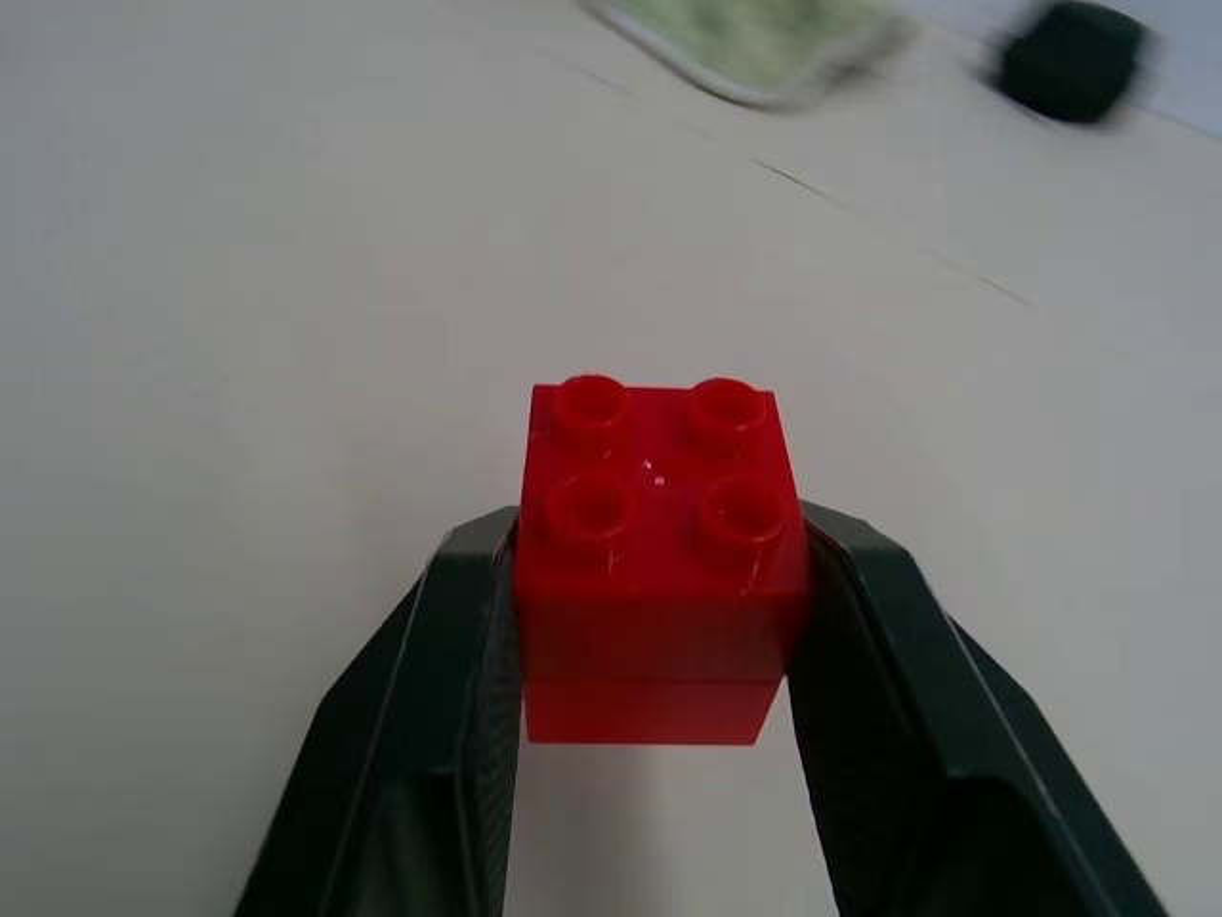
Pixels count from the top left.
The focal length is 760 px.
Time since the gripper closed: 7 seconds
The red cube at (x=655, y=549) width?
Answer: About 0.030m
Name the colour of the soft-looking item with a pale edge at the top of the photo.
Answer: It is light green with a whitish edge.
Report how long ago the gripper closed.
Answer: 7 seconds ago.
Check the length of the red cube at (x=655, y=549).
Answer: About 0.045m
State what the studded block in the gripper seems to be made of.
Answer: Shiny plastic.
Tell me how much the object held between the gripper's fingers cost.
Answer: Can't tell from the photo.
